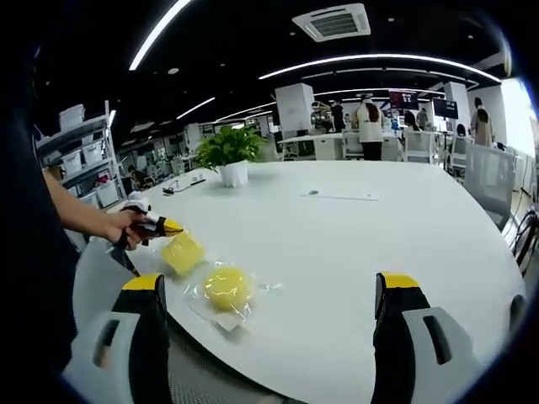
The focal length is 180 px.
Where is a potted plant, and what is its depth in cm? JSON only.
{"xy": [227, 151], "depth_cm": 77.9}
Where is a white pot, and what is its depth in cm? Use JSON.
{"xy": [232, 172], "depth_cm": 88.4}
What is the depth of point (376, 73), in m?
3.778
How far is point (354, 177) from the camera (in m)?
0.747
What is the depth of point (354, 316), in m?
0.196
